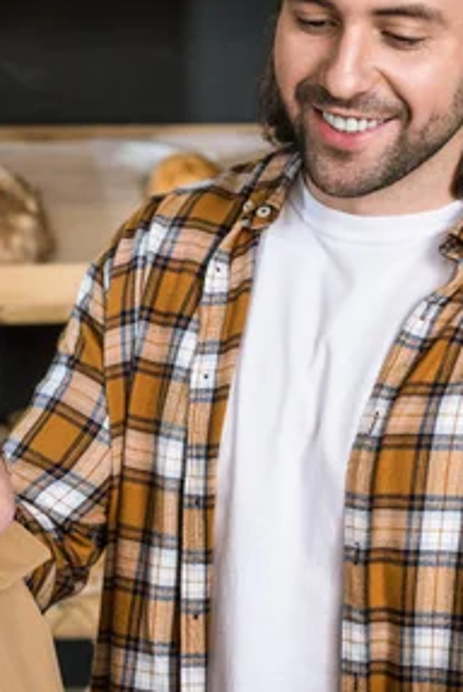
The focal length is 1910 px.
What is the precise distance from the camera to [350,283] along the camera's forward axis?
1.73m

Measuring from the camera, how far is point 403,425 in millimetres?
1630

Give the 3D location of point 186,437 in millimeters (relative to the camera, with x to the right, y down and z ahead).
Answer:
(-40, 83, 1726)

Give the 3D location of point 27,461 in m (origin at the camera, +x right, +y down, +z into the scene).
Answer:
(-0.19, 0.11, 1.78)

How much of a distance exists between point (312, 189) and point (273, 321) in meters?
0.13

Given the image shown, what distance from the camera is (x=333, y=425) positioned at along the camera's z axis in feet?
5.50

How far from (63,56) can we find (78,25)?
56mm

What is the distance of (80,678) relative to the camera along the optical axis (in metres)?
3.07

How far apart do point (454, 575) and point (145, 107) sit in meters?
1.67

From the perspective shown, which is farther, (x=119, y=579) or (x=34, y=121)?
(x=34, y=121)

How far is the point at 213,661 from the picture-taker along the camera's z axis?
1726 mm

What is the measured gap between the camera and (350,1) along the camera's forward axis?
64.5 inches

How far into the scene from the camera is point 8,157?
9.91 ft

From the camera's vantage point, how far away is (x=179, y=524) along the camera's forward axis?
173 cm

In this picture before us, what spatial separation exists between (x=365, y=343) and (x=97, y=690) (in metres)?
0.42

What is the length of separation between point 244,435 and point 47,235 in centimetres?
122

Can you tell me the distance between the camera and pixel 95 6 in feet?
10.2

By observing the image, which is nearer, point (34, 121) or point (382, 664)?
point (382, 664)

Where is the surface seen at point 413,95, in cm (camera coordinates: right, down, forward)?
(16, -22, 166)

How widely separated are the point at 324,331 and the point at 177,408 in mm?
151
